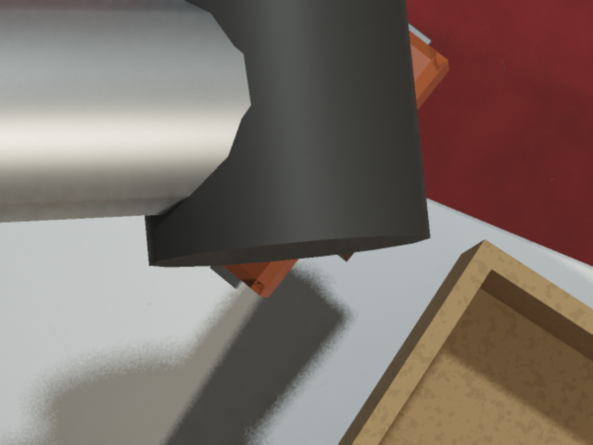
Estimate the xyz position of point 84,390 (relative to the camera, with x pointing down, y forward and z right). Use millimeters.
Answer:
(92, 937, -116)

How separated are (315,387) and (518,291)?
149mm

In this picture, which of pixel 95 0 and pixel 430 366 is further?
pixel 430 366

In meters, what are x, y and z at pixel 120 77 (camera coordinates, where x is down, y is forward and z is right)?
(-0.040, 0.471, -0.048)

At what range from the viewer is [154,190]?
19.29 inches

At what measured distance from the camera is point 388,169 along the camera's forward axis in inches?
19.81

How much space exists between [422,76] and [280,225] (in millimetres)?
175

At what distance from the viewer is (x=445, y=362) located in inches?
36.84

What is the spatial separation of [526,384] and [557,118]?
2.804 ft

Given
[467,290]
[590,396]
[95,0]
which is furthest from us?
[590,396]

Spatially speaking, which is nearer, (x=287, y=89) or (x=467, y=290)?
(x=287, y=89)

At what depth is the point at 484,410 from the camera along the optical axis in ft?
3.063

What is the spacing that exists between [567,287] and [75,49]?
0.526m

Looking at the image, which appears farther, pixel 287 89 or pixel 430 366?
pixel 430 366

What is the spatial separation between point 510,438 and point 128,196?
1.610ft

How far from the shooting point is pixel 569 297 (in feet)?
2.695

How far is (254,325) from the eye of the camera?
0.940 metres

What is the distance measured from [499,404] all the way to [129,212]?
473mm

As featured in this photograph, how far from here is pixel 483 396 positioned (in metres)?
0.934

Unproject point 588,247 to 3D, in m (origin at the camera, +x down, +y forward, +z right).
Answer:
(0.025, 1.744, 0.298)

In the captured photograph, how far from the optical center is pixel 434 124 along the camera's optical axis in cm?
175.4

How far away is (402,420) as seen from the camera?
0.933 meters

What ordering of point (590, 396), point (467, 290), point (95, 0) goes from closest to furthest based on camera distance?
point (95, 0), point (467, 290), point (590, 396)
